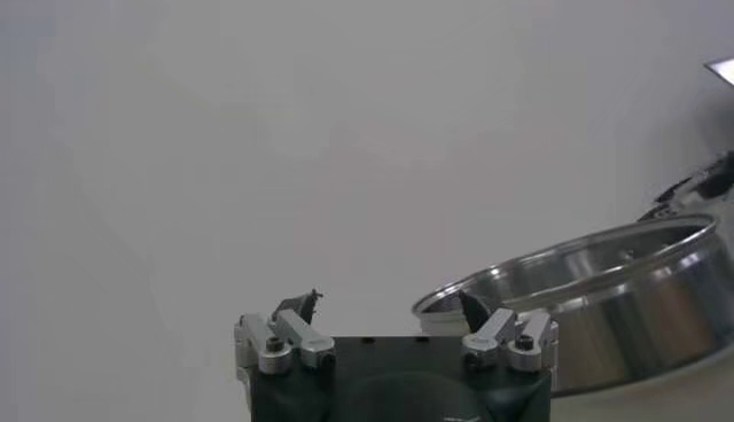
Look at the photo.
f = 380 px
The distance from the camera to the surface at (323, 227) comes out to 26.1 inches.
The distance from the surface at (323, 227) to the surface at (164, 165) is 11.2 inches.
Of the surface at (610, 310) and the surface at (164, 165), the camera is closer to the surface at (610, 310).
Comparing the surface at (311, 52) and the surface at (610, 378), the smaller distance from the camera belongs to the surface at (610, 378).
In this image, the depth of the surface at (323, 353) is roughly 5.7 inches.
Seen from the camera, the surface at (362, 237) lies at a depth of 26.5 inches.
